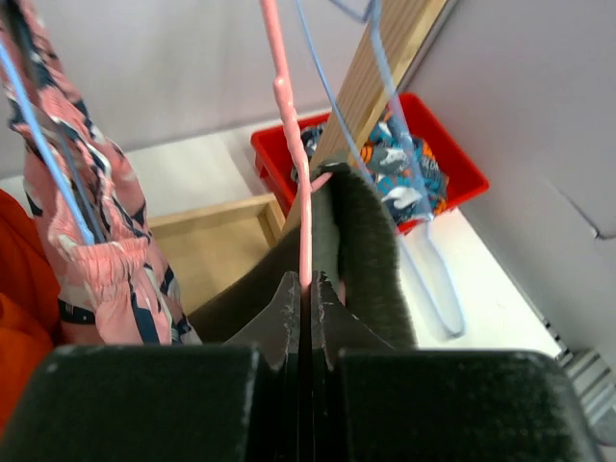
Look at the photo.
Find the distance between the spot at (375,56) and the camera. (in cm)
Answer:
30.0 centimetres
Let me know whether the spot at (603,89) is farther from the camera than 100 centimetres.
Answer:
No
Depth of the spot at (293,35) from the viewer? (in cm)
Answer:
65.4 centimetres
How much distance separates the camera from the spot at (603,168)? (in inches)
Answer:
25.6 inches
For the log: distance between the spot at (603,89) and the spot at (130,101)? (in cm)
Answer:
78.8 centimetres
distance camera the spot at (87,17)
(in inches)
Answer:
18.8 inches
